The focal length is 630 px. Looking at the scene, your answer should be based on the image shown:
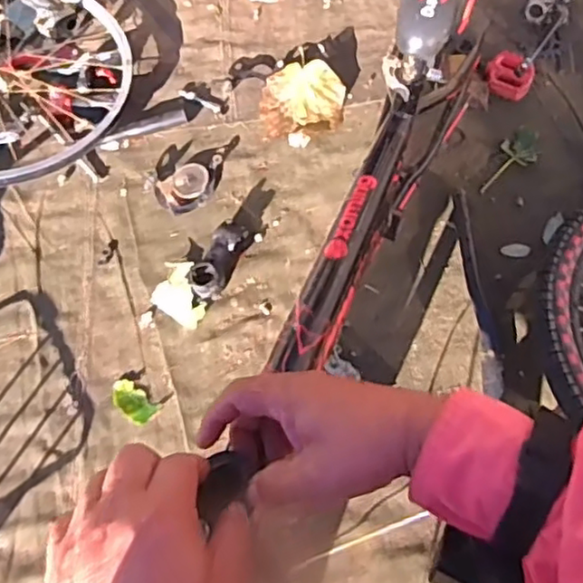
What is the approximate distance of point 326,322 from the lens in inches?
21.61

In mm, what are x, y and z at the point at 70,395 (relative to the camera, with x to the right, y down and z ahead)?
(-291, 124, 929)

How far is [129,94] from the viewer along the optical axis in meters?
1.032

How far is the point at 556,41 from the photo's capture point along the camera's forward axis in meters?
0.991

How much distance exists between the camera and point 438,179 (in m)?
0.948

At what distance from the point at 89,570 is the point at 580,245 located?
2.391 ft

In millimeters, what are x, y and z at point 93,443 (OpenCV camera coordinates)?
(-252, 182, 914)

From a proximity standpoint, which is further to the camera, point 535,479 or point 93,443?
point 93,443

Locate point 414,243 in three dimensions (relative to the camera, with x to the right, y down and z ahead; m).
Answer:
(0.181, -0.077, 0.916)

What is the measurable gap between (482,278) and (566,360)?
0.573 ft

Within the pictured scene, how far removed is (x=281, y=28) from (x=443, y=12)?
0.730m

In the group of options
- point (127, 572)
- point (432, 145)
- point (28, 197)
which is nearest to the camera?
point (127, 572)

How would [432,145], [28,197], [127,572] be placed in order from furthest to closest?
[28,197], [432,145], [127,572]

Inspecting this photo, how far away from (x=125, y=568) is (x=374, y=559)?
0.536 m

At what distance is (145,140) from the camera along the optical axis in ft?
3.401

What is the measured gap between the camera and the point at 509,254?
3.036 feet

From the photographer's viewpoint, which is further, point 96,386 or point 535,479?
point 96,386

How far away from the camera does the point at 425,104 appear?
75.9cm

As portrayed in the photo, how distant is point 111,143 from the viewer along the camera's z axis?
103.5 centimetres

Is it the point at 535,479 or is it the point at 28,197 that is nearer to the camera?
the point at 535,479

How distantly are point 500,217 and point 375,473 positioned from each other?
65.1 cm

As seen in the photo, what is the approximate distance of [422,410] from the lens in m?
0.388

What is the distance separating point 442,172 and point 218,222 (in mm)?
355
